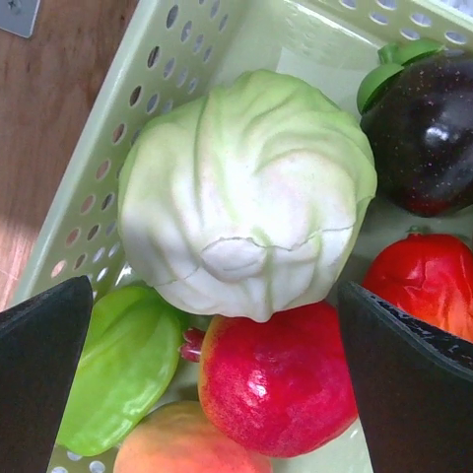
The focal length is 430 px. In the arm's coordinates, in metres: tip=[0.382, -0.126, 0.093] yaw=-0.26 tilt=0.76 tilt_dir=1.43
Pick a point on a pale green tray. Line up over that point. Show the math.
Pale green tray: pixel (195, 41)
Where the gripper would land: (213, 289)
Error right in the picture ≈ -0.013 m
Error up in the picture ≈ 0.094 m
Picture right, in the arm's axes = (cos(yaw), sin(yaw)) = (cos(-0.26), sin(-0.26)) = (0.966, -0.257)
Picture up, in the arm's axes = (-sin(yaw), cos(yaw)) = (0.257, 0.966)
Move = error right * picture right + error up * picture up = -0.013 * (0.966, -0.257) + 0.094 * (0.257, 0.966) = (0.012, 0.094) m
Goal = tip + move = (0.382, -0.126) + (0.012, 0.094) = (0.394, -0.032) m
Distance to move = sqrt(0.012^2 + 0.094^2) = 0.095 m
Already lined up (within 0.02 m)? 0.095 >= 0.02, so no
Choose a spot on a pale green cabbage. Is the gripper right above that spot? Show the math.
Pale green cabbage: pixel (247, 186)
Where the gripper would land: (213, 289)
Error right in the picture ≈ 0.013 m
Error up in the picture ≈ 0.037 m
Picture right, in the arm's axes = (cos(yaw), sin(yaw)) = (cos(-0.26), sin(-0.26)) = (0.966, -0.257)
Picture up, in the arm's axes = (-sin(yaw), cos(yaw)) = (0.257, 0.966)
Move = error right * picture right + error up * picture up = 0.013 * (0.966, -0.257) + 0.037 * (0.257, 0.966) = (0.022, 0.032) m
Goal = tip + move = (0.382, -0.126) + (0.022, 0.032) = (0.404, -0.094) m
Distance to move = sqrt(0.022^2 + 0.032^2) = 0.039 m
Lined up (within 0.02 m)? 0.039 >= 0.02, so no
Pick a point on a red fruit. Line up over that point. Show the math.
Red fruit: pixel (276, 389)
Where the gripper would land: (213, 289)
Error right in the picture ≈ 0.022 m
Error up in the picture ≈ -0.042 m
Picture right, in the arm's axes = (cos(yaw), sin(yaw)) = (cos(-0.26), sin(-0.26)) = (0.966, -0.257)
Picture up, in the arm's axes = (-sin(yaw), cos(yaw)) = (0.257, 0.966)
Move = error right * picture right + error up * picture up = 0.022 * (0.966, -0.257) + (-0.042) * (0.257, 0.966) = (0.010, -0.046) m
Goal = tip + move = (0.382, -0.126) + (0.010, -0.046) = (0.392, -0.172) m
Distance to move = sqrt(0.010^2 + (-0.046)^2) = 0.047 m
Already lined up (within 0.02 m)? 0.047 >= 0.02, so no
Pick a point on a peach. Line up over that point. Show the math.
Peach: pixel (174, 443)
Where the gripper would land: (213, 289)
Error right in the picture ≈ -0.021 m
Error up in the picture ≈ -0.076 m
Picture right, in the arm's axes = (cos(yaw), sin(yaw)) = (cos(-0.26), sin(-0.26)) = (0.966, -0.257)
Picture up, in the arm's axes = (-sin(yaw), cos(yaw)) = (0.257, 0.966)
Move = error right * picture right + error up * picture up = -0.021 * (0.966, -0.257) + (-0.076) * (0.257, 0.966) = (-0.040, -0.068) m
Goal = tip + move = (0.382, -0.126) + (-0.040, -0.068) = (0.342, -0.194) m
Distance to move = sqrt((-0.040)^2 + (-0.068)^2) = 0.079 m
Already lined up (within 0.02 m)? 0.079 >= 0.02, so no
